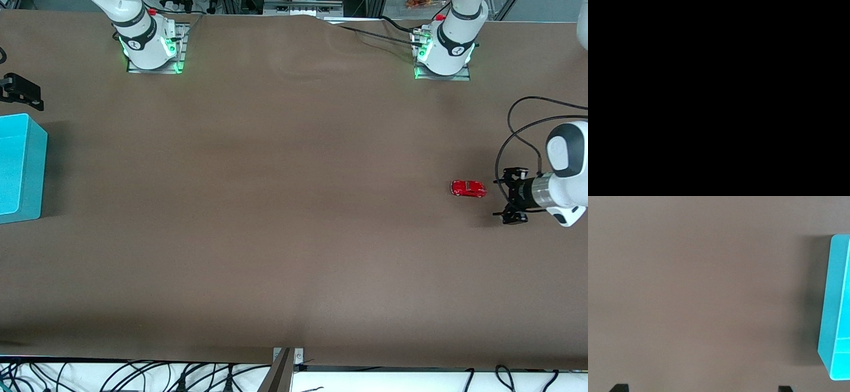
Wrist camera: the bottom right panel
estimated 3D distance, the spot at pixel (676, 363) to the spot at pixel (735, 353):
15.6 cm
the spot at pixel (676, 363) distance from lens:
65.8 cm
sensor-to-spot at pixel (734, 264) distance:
58.2 cm
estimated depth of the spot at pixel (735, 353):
65.0 cm
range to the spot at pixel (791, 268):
58.6 cm
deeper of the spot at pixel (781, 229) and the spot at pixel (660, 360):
the spot at pixel (660, 360)
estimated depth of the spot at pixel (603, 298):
60.4 cm
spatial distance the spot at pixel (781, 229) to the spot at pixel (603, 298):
44.3 cm
